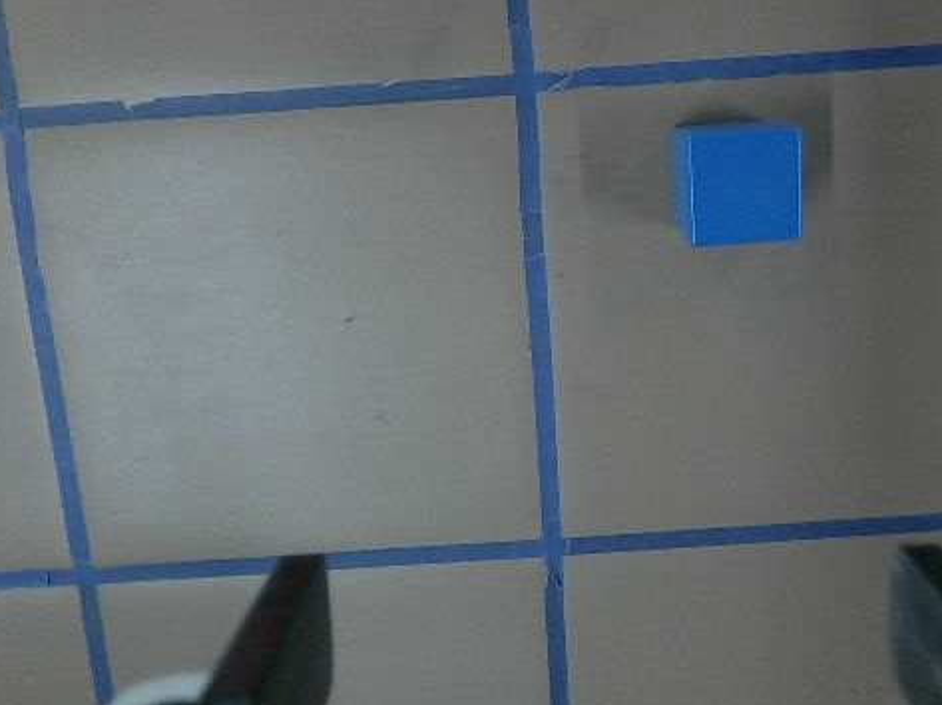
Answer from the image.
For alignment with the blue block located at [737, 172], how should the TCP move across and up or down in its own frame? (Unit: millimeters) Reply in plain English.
Aligning the claw with the blue block located at [737, 172] in the gripper frame takes 74 mm to the right and 59 mm up.
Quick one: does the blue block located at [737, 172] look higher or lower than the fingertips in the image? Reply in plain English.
In the image, the blue block located at [737, 172] appears higher than the fingertips.
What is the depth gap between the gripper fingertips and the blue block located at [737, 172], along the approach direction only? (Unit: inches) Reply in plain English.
Ignoring sideways offset, the blue block located at [737, 172] is ahead of the fingertips along the tool axis by 9.6 in.
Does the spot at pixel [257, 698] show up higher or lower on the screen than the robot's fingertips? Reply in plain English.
The spot at pixel [257, 698] is lower in the frame.
